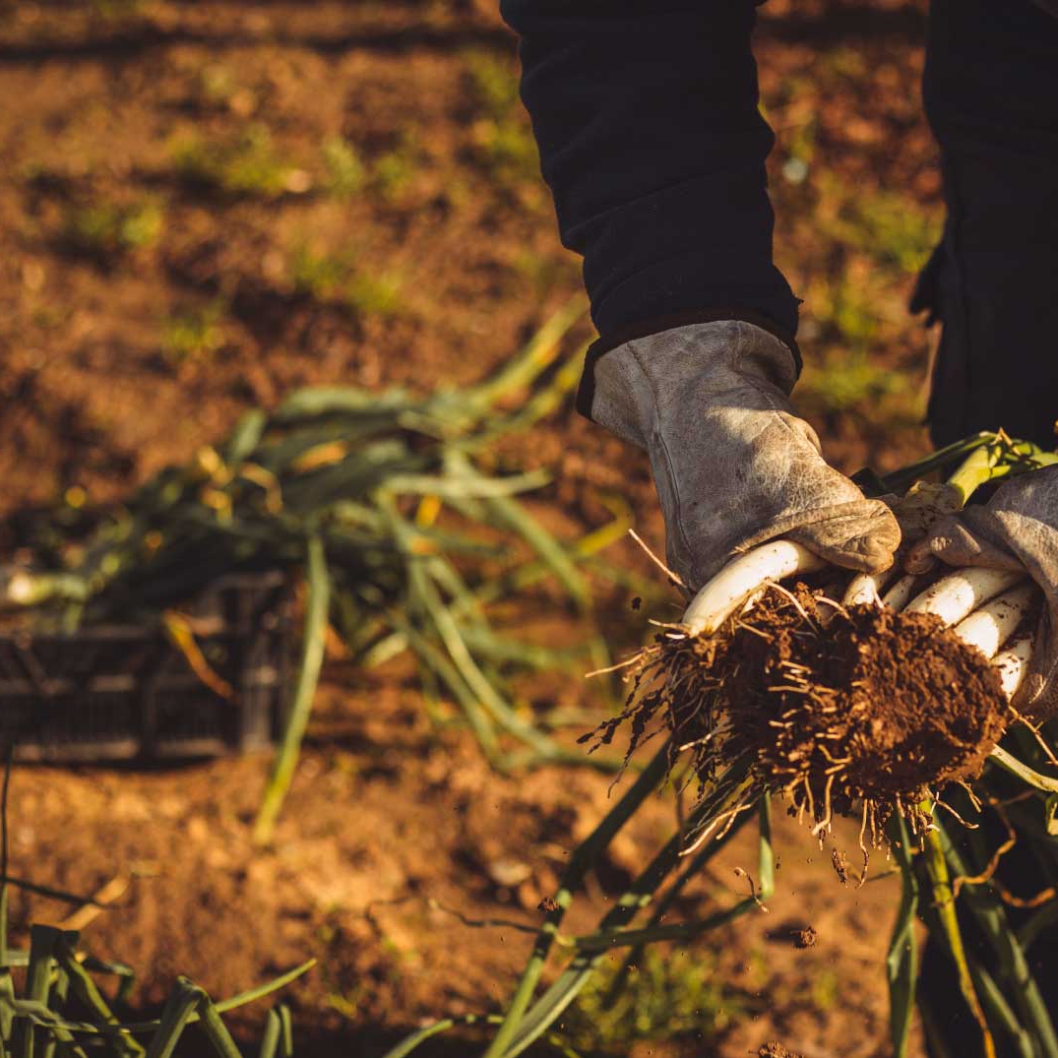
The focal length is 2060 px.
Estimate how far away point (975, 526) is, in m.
1.024
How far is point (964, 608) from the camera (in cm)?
101.2
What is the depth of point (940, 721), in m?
0.963
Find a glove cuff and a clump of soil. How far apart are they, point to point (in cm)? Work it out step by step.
Glove cuff: pixel (668, 327), depth ≈ 108.3 cm
Clump of soil: pixel (828, 707), depth ≈ 95.3 cm
Difference across the image ≈ 20.8 cm
Depth difference = 108.3 − 95.3 = 13.0 cm
Distance = √(difference across the image² + depth difference²) = √(20.8² + 13.0²) = 24.5 cm
